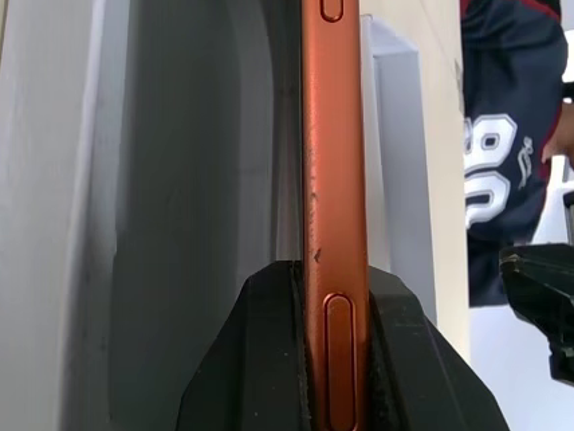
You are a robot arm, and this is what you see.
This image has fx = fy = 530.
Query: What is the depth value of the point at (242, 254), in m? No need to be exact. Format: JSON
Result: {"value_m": 0.13}
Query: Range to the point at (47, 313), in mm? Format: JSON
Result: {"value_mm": 75}
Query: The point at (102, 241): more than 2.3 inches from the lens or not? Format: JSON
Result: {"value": true}
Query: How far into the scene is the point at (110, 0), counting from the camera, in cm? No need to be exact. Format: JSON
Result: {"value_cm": 8}
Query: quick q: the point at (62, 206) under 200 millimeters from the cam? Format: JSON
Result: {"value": true}
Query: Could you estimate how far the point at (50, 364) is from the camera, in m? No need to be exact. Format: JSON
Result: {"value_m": 0.07}
